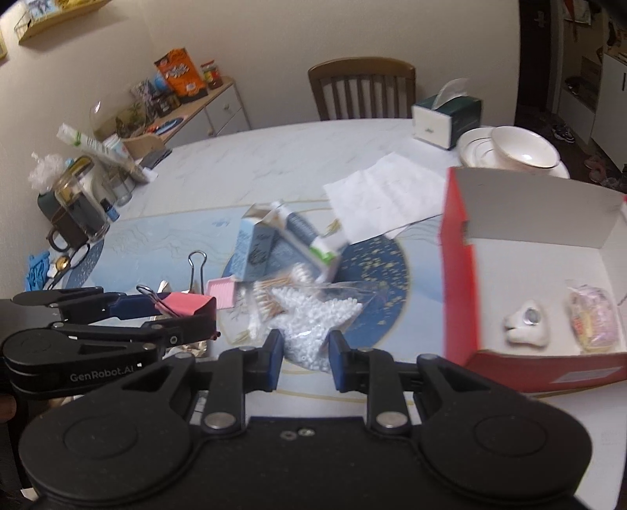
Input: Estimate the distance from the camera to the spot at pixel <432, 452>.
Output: About 4.4 cm.
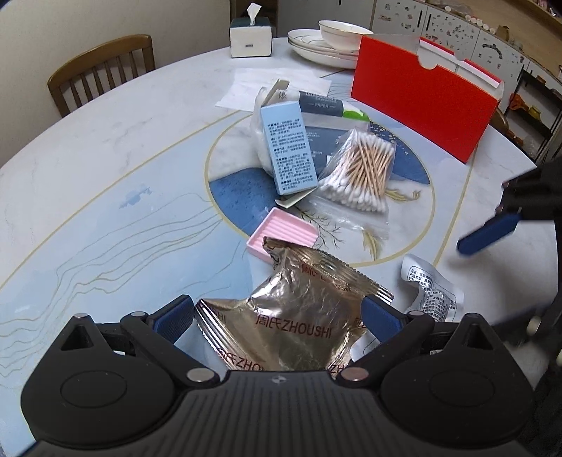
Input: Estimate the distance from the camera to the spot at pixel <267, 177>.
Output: About 24.8 cm.
